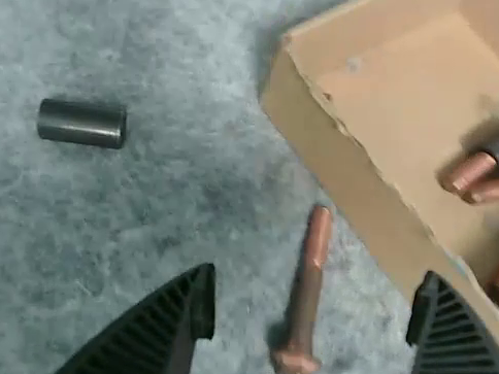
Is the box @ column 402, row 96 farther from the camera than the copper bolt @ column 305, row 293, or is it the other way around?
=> the box
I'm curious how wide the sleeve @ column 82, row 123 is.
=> 1.9 centimetres
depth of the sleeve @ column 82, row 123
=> 20.1 centimetres
